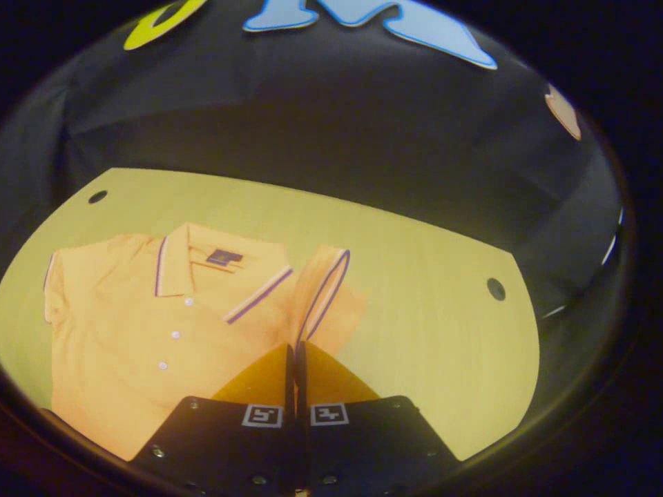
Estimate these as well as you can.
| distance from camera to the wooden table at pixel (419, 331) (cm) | 24 |
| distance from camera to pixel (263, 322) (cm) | 20 |
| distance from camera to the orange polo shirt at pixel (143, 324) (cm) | 15 |
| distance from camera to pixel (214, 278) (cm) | 22 |
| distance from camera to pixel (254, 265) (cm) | 25 |
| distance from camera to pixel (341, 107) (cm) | 26 |
